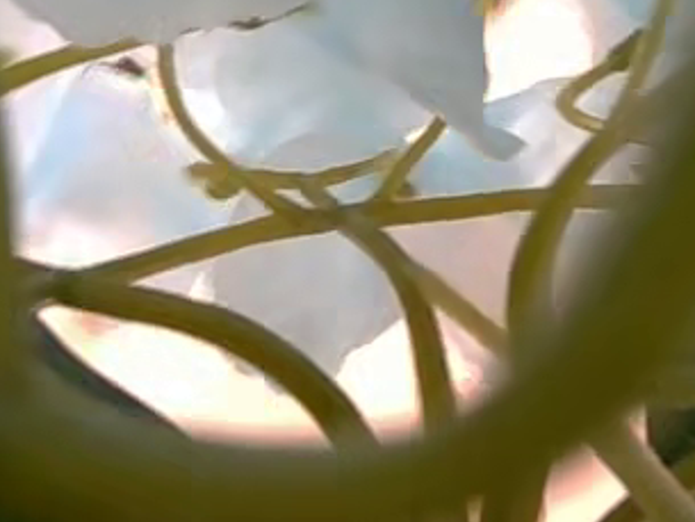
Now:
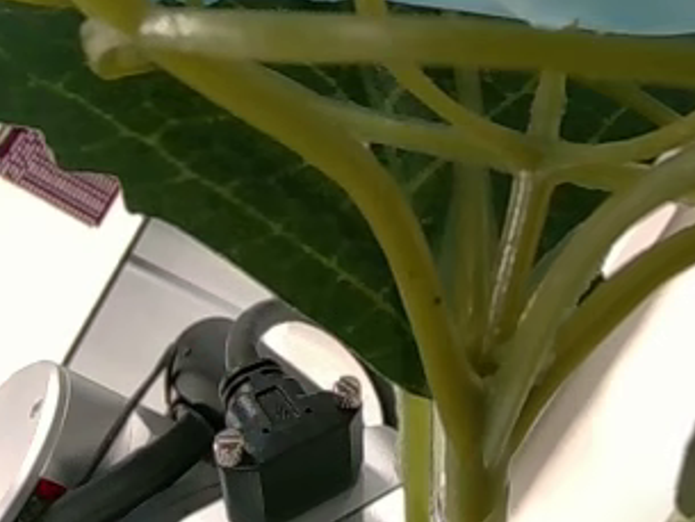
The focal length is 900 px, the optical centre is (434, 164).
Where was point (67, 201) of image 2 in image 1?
out of view
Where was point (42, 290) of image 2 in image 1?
out of view
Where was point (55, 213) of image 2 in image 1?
out of view
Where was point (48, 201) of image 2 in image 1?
out of view
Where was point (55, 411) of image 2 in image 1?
out of view
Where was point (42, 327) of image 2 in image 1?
out of view
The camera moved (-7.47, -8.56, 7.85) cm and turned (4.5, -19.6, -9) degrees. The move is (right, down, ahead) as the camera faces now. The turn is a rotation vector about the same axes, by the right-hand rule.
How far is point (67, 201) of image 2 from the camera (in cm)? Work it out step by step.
Same point in image 1: out of view, so can't triangulate
Depth by eye ≈ 195.7 cm
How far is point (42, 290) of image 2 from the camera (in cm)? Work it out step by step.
Same point in image 1: out of view, so can't triangulate
Depth by eye ≈ 194.1 cm
